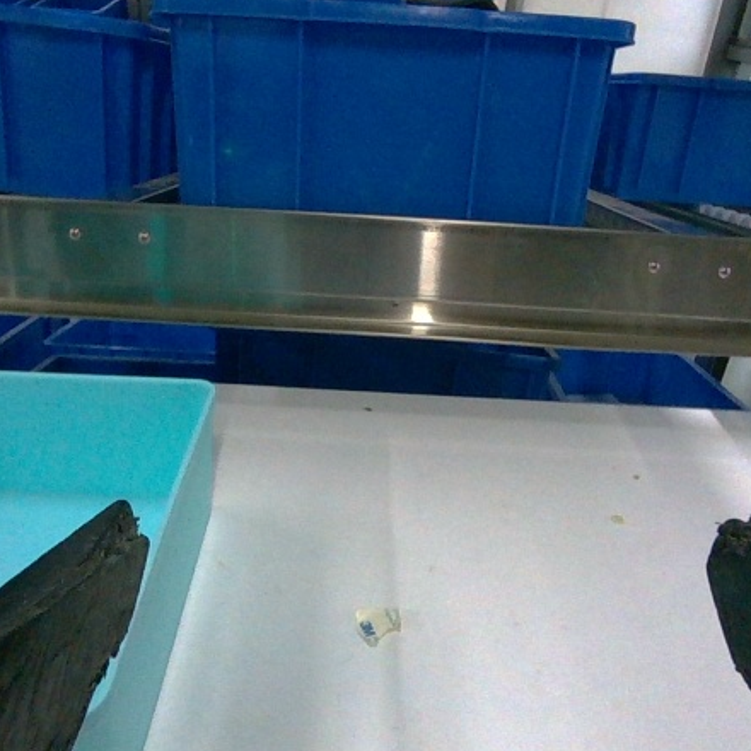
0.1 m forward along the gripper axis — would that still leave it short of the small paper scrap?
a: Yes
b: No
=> a
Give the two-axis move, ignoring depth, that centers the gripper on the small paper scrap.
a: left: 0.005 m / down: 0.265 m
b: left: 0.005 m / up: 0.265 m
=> a
